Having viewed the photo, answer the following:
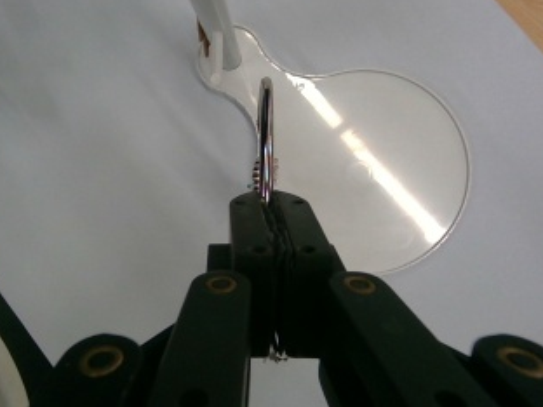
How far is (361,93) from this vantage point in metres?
0.321

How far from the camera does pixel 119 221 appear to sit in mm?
336

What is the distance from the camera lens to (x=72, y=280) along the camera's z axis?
0.340 m

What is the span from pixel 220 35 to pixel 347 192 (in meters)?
0.159

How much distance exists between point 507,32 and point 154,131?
0.303 m

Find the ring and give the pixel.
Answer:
(265,131)

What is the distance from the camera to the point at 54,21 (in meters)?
0.333

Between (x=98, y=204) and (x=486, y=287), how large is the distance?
0.342 m

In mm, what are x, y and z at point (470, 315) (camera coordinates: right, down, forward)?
(163, 93, 328)

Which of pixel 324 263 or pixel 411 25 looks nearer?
pixel 324 263

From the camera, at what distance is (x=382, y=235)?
1.055ft

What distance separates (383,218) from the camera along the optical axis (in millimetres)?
322

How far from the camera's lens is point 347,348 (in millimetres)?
66

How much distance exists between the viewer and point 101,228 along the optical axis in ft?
1.106

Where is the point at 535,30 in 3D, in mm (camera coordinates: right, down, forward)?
(222, -147, 341)

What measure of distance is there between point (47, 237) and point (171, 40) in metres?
0.216
